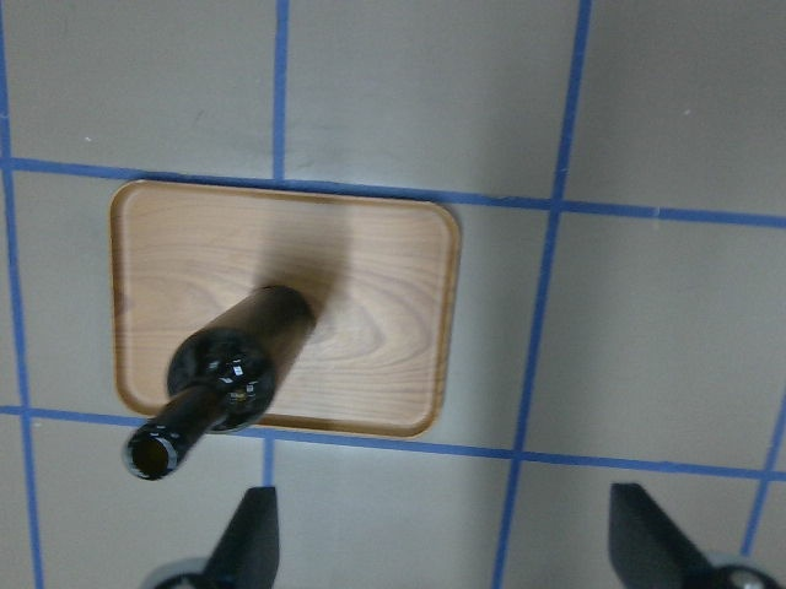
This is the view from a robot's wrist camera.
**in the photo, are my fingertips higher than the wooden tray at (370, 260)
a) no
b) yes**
a

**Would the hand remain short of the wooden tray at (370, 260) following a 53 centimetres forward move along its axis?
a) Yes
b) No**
b

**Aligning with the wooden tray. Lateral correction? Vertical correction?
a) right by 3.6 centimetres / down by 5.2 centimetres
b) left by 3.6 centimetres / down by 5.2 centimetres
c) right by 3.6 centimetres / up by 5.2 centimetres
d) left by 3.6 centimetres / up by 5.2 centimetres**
d

